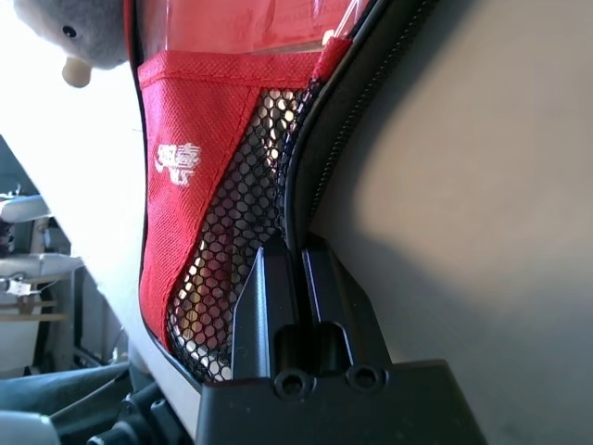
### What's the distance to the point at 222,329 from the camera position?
roughly 142 mm

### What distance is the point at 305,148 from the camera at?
roughly 113 mm

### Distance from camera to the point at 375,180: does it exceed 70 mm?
yes

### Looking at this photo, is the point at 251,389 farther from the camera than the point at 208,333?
no

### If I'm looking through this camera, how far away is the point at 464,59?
roughly 109 mm

